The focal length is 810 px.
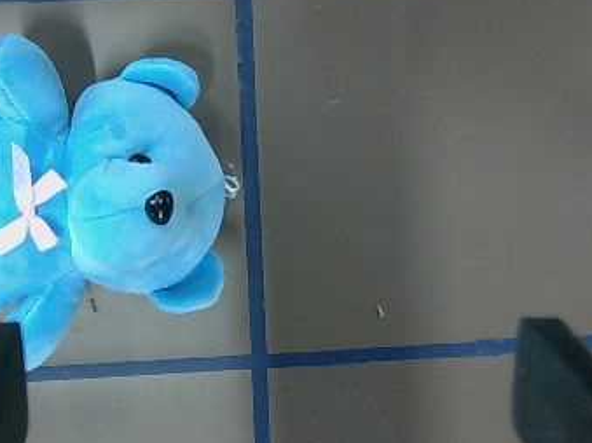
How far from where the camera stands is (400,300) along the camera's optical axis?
19.93 inches

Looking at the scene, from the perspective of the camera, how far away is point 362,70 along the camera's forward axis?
47.1 cm

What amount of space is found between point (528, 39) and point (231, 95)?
17.5 centimetres

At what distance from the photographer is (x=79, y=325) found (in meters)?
0.485

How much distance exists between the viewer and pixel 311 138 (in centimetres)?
47.6

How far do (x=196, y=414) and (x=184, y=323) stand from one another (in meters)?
0.059

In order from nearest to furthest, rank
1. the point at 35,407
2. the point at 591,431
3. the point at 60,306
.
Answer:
the point at 591,431 → the point at 60,306 → the point at 35,407

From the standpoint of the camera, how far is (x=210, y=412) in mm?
508

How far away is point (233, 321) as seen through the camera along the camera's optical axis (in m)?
0.496

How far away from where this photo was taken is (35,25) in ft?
1.445

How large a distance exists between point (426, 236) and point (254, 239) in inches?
4.08

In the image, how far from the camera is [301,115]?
472 mm

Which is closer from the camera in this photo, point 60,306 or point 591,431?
point 591,431

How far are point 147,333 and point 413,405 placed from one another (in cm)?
16.9

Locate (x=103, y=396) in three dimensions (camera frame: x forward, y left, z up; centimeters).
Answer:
(49.8, 11.8, -10.8)

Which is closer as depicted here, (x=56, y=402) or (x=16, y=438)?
(x=16, y=438)

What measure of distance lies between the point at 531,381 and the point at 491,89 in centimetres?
35.9

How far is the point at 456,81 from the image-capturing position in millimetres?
479

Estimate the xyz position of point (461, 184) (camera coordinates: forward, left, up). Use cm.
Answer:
(49.4, -9.8, 2.3)

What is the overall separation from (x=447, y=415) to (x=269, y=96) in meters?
0.227

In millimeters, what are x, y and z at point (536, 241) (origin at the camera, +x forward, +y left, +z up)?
(508, -143, -11)

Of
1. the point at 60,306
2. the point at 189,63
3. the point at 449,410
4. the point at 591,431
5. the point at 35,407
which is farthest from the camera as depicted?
the point at 449,410

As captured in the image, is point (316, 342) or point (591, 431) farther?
point (316, 342)
